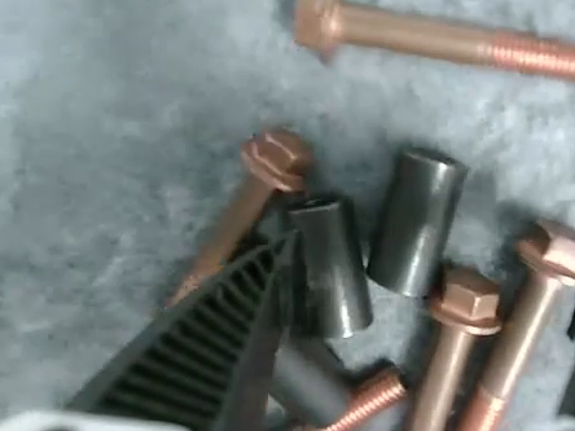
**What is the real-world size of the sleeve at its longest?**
3.5cm.

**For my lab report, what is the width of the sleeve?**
1.7cm.

